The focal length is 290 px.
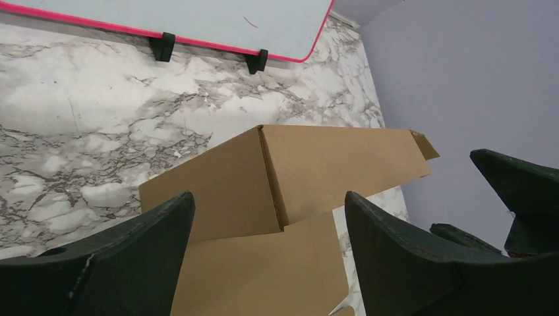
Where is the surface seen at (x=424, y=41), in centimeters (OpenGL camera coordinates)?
(37.7, 31.9, -75.0)

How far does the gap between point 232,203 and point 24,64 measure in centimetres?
21.9

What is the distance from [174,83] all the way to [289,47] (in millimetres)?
204

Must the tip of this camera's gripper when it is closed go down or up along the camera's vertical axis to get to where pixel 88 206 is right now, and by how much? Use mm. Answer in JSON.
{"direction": "down", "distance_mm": 21}

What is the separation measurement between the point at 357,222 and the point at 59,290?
0.336 feet

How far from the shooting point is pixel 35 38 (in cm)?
24.5

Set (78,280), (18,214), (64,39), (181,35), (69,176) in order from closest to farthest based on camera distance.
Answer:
(78,280) < (18,214) < (69,176) < (64,39) < (181,35)

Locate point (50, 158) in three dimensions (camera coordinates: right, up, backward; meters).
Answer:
(-0.193, 0.002, -0.235)

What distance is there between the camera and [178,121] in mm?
331

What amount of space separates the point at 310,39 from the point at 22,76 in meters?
0.382

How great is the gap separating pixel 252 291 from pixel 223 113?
0.232 m

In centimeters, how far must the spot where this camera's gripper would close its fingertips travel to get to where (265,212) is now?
1.8

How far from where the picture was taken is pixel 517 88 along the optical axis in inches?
25.11

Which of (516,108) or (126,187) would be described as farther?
(516,108)

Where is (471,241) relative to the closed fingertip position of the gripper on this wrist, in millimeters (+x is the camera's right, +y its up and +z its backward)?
(131, -34, -35)

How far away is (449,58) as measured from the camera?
71.7 centimetres

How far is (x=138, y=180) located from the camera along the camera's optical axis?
11.13 inches

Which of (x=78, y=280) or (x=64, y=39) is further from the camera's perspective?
(x=64, y=39)

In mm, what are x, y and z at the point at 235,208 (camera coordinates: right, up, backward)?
(-30, -30, -182)

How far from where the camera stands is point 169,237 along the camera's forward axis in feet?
0.377

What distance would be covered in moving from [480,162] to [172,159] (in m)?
0.295

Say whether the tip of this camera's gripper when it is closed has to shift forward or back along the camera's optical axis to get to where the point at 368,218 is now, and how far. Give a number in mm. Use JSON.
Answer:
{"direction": "back", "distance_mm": 39}

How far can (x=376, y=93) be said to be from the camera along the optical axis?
0.813 metres

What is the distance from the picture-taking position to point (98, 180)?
0.842ft

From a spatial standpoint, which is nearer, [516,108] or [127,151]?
[127,151]

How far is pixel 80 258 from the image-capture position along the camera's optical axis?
0.215 ft

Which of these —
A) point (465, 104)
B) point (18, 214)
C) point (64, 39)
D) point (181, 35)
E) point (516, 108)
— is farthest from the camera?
point (465, 104)
